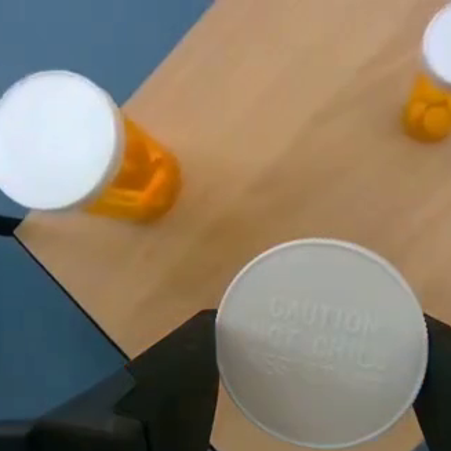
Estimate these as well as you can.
> If the small white cap at <320, 326> were pushed sideways toward the image's middle, would it go left or right?
left
> If the robot shifts sideways to the camera's right, does it go toward or away from the small white cap at <320, 326>?
toward
